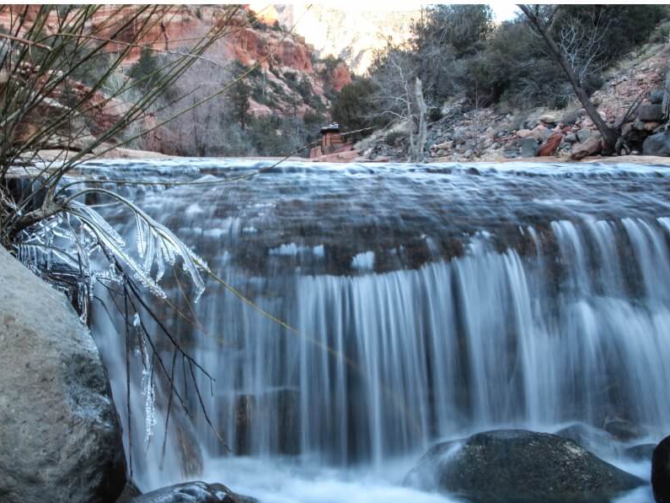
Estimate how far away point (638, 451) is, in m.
3.668
